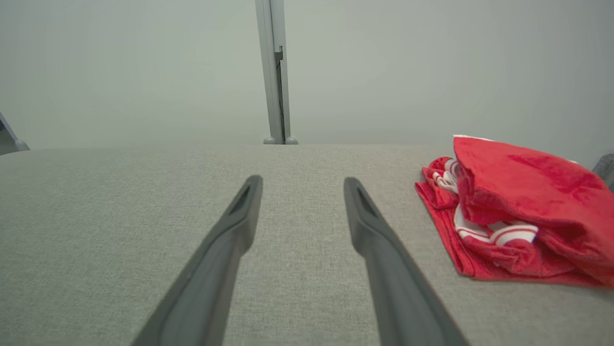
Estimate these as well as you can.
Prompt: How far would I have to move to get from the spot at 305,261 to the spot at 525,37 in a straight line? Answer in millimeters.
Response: 734 mm.

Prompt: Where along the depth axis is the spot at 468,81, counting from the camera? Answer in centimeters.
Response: 60.1 cm.

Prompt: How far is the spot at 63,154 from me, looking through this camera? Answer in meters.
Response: 0.445 m.

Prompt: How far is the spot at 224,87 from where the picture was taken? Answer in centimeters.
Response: 66.2 cm.

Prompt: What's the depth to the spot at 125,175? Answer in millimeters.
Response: 348 mm.

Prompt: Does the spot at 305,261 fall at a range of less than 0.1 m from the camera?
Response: Nope.

